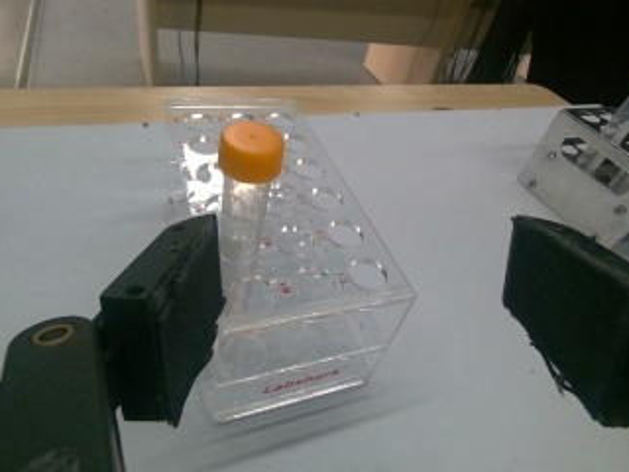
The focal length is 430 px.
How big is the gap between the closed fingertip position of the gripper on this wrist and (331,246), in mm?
72

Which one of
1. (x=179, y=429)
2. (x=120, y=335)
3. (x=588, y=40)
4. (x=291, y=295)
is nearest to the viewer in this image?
(x=120, y=335)

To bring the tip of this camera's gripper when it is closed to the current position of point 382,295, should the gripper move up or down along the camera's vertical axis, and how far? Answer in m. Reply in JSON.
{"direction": "down", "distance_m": 0.022}

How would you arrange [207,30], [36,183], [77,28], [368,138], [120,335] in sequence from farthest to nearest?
1. [77,28]
2. [207,30]
3. [368,138]
4. [36,183]
5. [120,335]

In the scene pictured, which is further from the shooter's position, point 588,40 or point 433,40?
point 433,40

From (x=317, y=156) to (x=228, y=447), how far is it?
148mm

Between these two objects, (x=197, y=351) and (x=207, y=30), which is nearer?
(x=197, y=351)

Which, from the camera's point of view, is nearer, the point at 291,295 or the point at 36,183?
the point at 291,295

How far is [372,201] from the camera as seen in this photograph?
32.8 cm

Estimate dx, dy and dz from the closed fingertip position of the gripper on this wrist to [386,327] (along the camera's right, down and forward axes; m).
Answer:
(0.020, 0.037, 0.071)

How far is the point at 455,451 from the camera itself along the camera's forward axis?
200mm

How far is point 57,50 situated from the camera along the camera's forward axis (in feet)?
6.022

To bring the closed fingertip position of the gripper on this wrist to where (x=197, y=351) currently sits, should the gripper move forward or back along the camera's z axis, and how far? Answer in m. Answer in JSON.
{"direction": "back", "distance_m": 0.030}

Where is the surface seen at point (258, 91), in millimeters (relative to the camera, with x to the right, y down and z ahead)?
(-61, -158, 468)

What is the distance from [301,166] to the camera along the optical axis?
22.5 cm

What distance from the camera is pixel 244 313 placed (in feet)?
0.488

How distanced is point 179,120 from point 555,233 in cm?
19.8

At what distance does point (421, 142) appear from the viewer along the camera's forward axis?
1.348ft

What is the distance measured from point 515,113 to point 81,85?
168.0 centimetres

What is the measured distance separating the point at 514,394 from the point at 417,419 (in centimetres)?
6.1

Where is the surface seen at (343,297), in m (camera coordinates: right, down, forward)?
(0.011, 0.024, 0.163)

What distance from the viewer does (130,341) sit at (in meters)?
0.067

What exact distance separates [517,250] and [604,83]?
4.510ft

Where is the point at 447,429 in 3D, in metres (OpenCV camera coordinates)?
(0.065, 0.095, 0.207)

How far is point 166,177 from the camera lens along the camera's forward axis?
0.997ft

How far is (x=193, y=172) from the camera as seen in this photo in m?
0.204

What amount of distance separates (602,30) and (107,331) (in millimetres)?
1475
